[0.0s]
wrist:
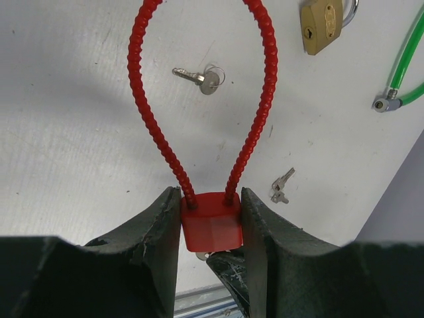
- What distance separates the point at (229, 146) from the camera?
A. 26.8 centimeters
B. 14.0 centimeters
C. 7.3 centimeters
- A
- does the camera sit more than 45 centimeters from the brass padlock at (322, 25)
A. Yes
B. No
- B
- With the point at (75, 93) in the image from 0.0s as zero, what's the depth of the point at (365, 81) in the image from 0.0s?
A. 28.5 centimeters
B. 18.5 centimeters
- B
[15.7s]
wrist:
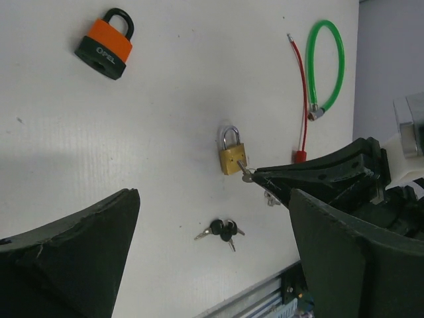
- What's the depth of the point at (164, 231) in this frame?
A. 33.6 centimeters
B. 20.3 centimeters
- A
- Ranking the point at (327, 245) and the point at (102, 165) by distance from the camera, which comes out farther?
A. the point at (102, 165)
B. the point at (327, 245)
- A
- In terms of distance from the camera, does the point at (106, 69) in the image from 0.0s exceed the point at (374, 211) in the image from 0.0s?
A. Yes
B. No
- B
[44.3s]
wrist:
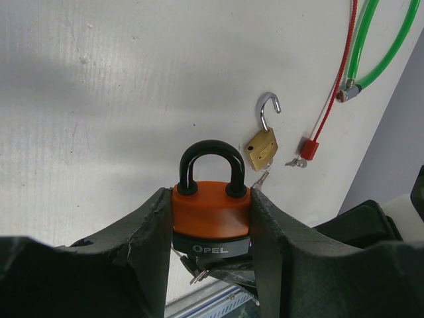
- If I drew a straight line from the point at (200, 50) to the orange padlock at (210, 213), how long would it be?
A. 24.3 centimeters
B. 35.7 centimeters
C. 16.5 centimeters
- C
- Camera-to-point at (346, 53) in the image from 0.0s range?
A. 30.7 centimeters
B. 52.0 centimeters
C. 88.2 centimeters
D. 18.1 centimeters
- A
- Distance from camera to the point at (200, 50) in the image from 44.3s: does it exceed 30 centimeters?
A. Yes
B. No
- B
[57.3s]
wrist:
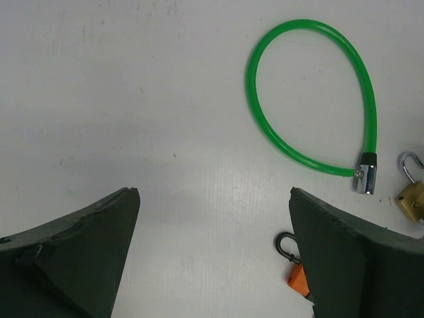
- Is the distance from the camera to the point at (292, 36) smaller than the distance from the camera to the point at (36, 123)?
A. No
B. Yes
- A
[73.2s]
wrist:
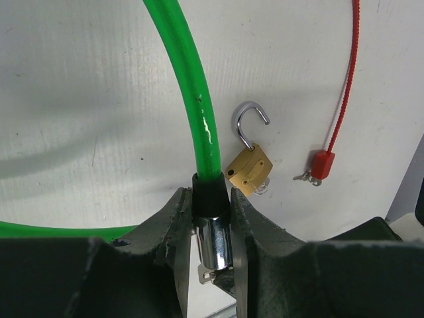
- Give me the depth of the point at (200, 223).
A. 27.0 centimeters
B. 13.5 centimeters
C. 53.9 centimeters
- B
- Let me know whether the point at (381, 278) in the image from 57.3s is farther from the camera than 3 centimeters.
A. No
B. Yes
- B
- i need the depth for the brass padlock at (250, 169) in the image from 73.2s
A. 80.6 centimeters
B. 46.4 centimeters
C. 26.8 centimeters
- C
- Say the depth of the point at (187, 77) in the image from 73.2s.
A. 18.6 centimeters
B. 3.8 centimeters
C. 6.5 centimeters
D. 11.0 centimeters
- D
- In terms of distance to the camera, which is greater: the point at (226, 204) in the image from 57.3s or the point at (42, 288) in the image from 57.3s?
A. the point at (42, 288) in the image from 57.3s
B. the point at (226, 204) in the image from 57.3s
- B
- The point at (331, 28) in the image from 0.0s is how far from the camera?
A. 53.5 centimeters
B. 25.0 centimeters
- B
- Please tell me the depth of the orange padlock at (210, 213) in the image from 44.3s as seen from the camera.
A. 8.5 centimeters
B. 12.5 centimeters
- B
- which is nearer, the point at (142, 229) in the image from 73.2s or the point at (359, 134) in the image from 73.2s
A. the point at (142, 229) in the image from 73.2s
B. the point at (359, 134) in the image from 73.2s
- A
